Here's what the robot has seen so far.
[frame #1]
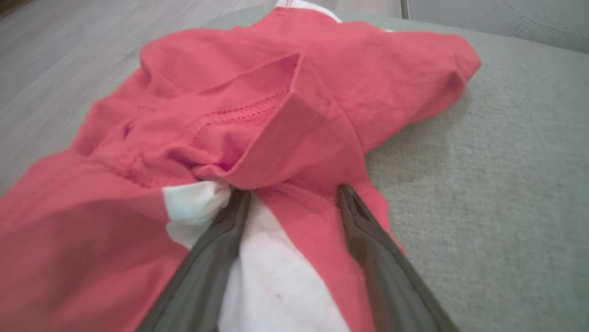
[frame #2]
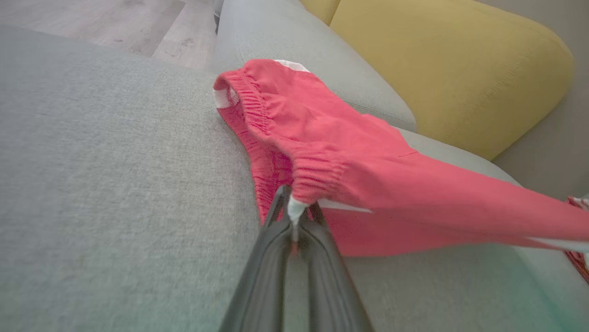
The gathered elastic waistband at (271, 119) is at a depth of 17.0 centimetres.
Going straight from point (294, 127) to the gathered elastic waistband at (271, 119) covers 1.8 centimetres.
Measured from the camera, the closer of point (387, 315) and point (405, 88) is point (387, 315).
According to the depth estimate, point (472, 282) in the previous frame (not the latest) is 7.8 centimetres from the camera.
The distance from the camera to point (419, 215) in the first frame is 9.1 centimetres.
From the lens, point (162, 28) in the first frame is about 84.6 centimetres away.
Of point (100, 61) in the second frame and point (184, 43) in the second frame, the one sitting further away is point (184, 43) in the second frame.
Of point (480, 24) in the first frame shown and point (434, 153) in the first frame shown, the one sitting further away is point (480, 24) in the first frame shown.
